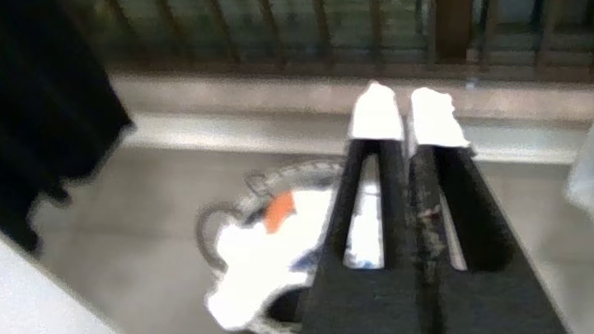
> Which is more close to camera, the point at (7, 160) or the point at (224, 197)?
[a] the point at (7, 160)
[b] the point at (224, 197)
a
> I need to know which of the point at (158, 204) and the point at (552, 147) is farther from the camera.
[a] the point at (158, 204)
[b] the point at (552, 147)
a
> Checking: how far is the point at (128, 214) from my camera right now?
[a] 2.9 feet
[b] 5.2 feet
b
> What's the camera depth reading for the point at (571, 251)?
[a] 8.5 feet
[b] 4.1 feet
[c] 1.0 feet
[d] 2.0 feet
b
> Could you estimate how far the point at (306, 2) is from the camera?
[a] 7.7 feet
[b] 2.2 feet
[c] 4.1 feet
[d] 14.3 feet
c
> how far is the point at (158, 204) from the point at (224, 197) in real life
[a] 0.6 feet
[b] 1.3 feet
a
